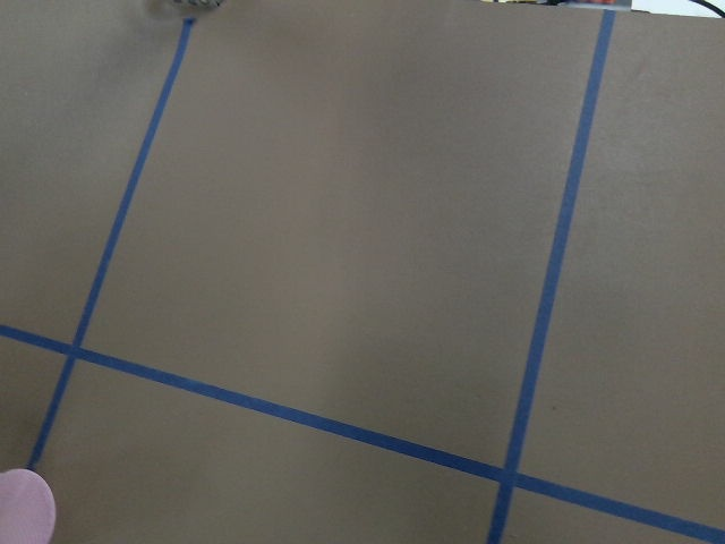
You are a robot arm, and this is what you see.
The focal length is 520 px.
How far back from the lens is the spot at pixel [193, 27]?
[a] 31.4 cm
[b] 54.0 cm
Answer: [b]
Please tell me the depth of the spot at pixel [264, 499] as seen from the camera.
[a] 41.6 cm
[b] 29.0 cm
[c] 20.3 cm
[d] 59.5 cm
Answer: [a]
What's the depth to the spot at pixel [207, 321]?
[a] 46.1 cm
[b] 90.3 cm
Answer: [a]
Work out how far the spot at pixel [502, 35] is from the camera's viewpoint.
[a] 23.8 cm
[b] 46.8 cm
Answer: [b]
